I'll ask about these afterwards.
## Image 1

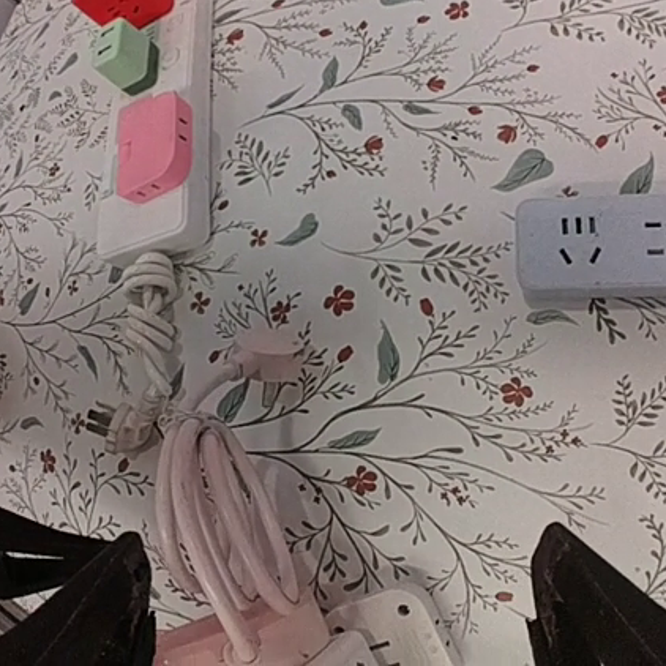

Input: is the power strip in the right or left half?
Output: left
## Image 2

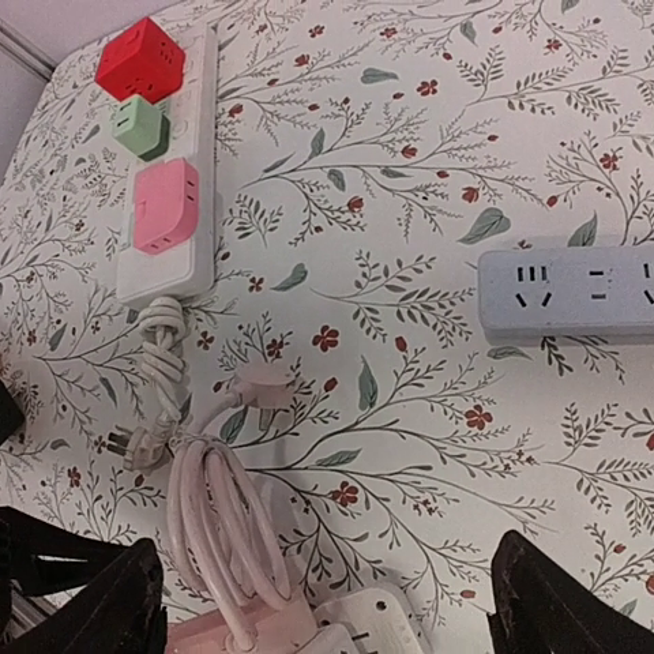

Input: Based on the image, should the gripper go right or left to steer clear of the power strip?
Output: right
